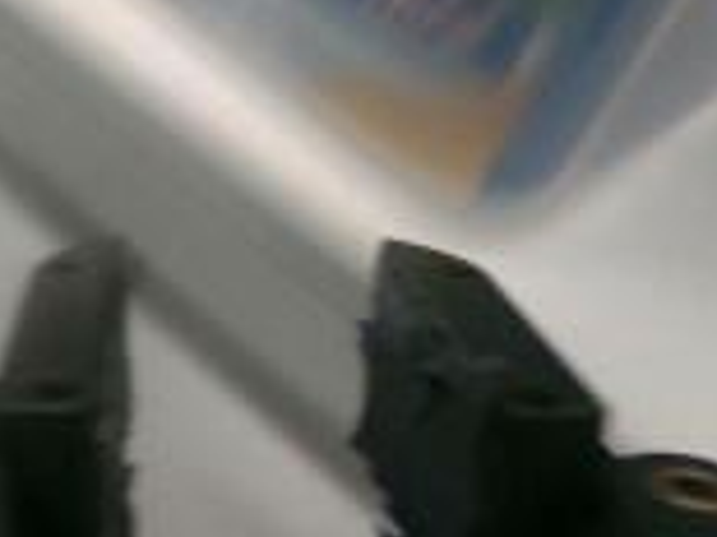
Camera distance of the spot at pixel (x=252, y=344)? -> The spot at pixel (x=252, y=344) sits about 14.2 inches away.
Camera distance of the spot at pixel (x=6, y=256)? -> The spot at pixel (x=6, y=256) sits about 14.1 inches away.
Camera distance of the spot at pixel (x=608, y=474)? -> The spot at pixel (x=608, y=474) sits about 3.1 inches away.
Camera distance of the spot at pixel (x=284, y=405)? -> The spot at pixel (x=284, y=405) sits about 13.7 inches away.
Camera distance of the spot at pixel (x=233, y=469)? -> The spot at pixel (x=233, y=469) sits about 12.9 inches away.
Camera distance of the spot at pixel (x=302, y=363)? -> The spot at pixel (x=302, y=363) sits about 14.2 inches away.
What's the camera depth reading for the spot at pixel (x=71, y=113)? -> The camera is 16.2 inches from the spot at pixel (x=71, y=113).
